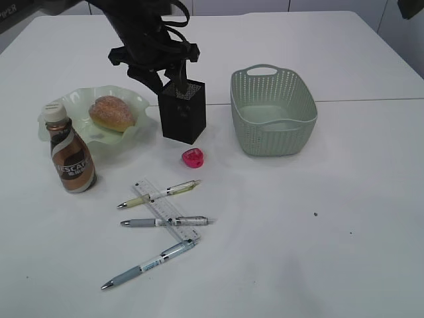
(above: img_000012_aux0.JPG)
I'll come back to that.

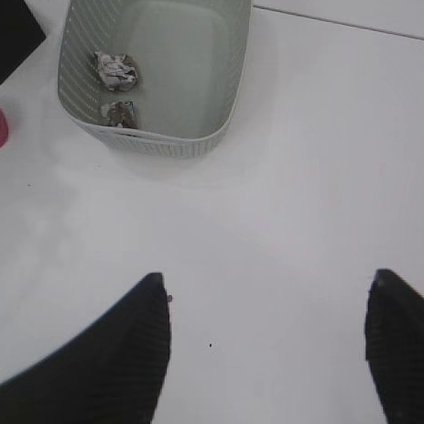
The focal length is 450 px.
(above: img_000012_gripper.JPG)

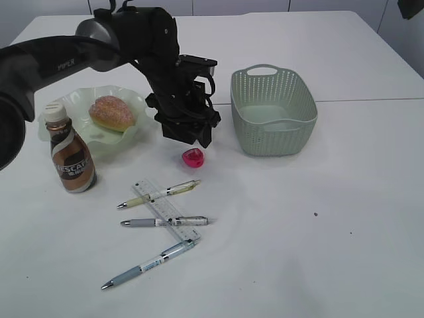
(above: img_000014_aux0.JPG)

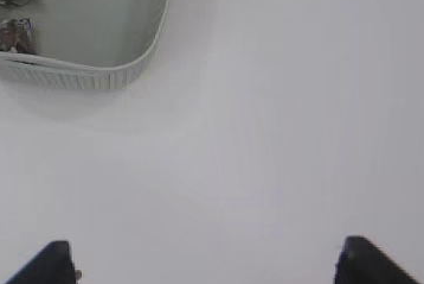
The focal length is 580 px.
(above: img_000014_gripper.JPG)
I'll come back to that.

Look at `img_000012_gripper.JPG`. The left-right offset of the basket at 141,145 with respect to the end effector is 107 mm to the left.
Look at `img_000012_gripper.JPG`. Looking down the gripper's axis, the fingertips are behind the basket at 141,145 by 288 mm.
